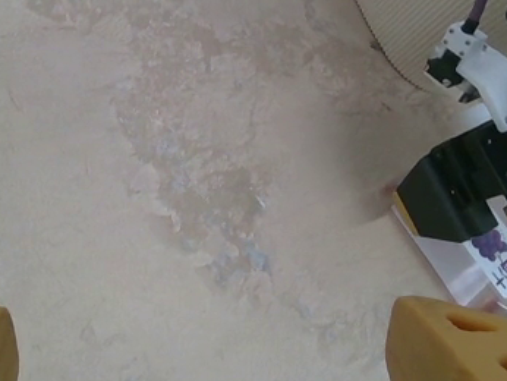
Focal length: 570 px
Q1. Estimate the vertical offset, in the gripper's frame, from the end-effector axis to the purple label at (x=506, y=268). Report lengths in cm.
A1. 21.2 cm down

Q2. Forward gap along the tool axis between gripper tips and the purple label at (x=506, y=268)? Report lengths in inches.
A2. Around 10.2 in

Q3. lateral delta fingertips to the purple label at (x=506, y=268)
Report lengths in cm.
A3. 22.9 cm right

